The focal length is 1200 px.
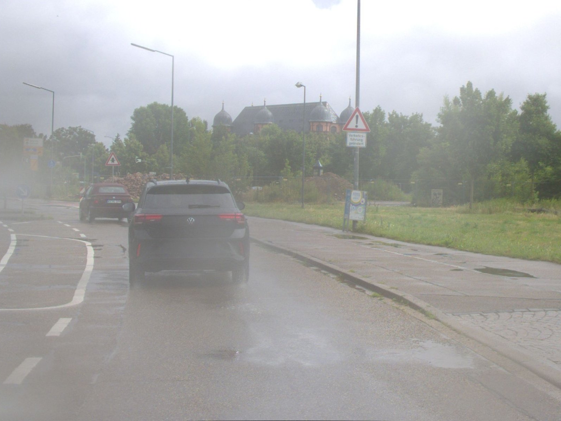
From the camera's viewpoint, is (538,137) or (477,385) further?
(538,137)

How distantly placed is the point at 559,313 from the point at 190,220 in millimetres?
5550

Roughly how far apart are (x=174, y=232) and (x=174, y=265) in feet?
1.50

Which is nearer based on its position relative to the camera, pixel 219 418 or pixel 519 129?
pixel 219 418

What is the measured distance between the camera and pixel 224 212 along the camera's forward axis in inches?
658

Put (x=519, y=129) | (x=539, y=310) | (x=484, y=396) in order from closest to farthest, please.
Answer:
(x=484, y=396) → (x=539, y=310) → (x=519, y=129)

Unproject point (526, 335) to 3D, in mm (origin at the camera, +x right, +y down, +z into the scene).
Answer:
(2430, 1222, 11864)

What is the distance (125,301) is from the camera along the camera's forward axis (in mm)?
16565

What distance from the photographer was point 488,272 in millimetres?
18500

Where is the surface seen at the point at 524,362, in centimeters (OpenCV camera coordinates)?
(205, 127, 1011)

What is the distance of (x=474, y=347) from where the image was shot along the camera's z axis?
36.5 feet

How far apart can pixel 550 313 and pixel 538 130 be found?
62.2m

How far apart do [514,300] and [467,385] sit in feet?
17.4

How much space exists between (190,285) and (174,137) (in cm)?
204

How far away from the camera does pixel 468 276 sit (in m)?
17.8

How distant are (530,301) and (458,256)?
8.59 m

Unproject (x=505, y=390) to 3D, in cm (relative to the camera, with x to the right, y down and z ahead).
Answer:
(163, 130, 875)

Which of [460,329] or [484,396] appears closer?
[484,396]

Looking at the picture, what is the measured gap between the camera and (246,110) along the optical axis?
35.9 metres

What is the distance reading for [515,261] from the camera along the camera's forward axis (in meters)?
21.3

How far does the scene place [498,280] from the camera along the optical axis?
17079mm

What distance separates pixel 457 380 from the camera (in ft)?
30.5

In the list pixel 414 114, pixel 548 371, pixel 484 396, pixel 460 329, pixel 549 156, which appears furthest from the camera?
pixel 549 156
